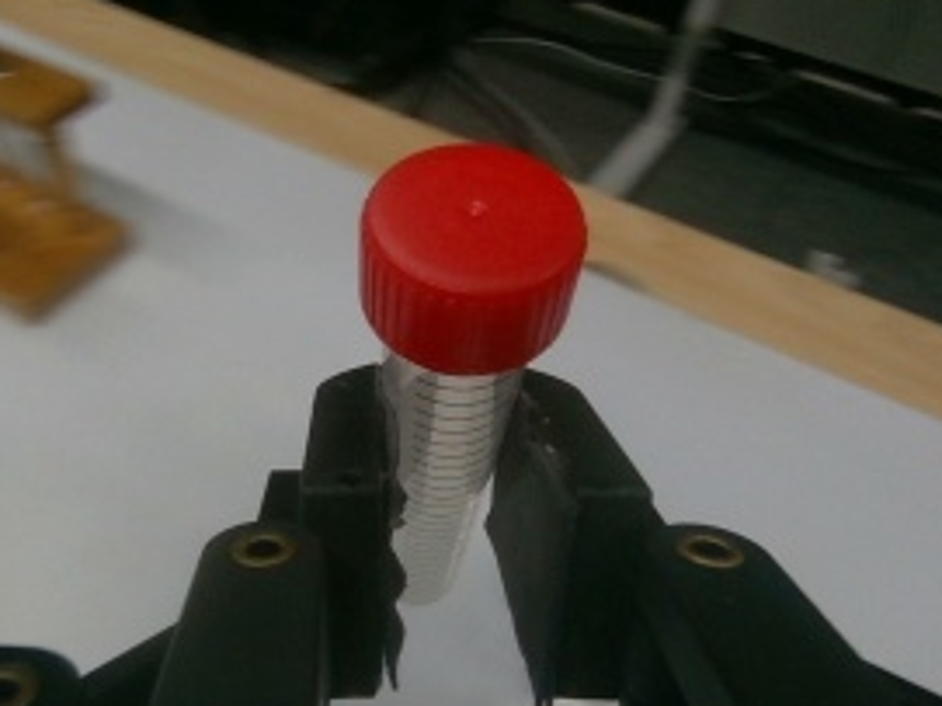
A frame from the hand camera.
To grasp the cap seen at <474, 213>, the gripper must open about 1.7cm.
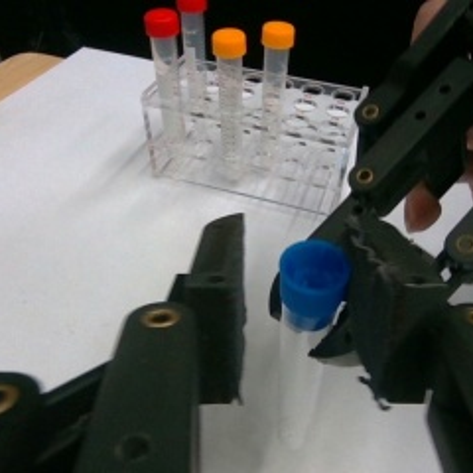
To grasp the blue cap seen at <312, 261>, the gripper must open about 1.5cm.
